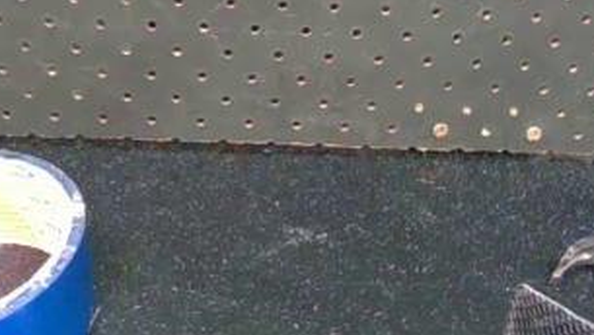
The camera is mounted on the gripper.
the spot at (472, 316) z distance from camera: 28.0 centimetres
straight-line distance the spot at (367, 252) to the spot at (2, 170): 16.2 centimetres
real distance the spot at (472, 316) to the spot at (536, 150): 12.7 centimetres
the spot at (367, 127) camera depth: 34.8 centimetres
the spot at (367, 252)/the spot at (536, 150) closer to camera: the spot at (367, 252)
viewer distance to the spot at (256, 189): 32.2 centimetres
